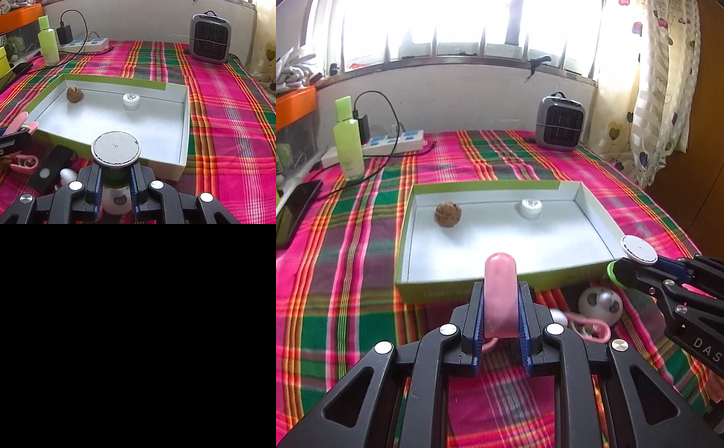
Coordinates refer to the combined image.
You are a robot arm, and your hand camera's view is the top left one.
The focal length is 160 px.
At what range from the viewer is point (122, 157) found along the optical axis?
10.0 centimetres

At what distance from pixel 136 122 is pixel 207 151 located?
11.2 centimetres

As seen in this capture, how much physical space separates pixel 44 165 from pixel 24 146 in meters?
0.05

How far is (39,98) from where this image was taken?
0.796 ft

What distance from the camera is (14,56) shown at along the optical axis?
1.652ft

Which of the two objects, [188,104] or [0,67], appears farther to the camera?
[0,67]

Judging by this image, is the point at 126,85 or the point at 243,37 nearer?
the point at 126,85

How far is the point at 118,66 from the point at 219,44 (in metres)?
0.28

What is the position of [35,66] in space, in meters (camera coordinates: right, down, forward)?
(-0.324, -0.150, 0.430)

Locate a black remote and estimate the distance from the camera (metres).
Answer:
(50, 168), 0.156 metres

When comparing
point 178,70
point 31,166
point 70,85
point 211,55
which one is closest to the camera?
point 31,166

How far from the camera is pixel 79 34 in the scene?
25.00 inches

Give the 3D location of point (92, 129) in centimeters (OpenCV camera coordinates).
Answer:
(-6.6, 2.6, 22.9)

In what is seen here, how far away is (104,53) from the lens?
462 millimetres

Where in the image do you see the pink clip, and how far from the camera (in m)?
(17,122), 0.127 m

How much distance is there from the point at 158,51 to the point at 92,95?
28.2cm

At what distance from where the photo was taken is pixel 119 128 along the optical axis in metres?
0.23

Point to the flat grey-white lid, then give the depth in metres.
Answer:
[115, 149], 0.106 metres

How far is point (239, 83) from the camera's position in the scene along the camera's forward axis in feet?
1.12

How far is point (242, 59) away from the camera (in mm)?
603
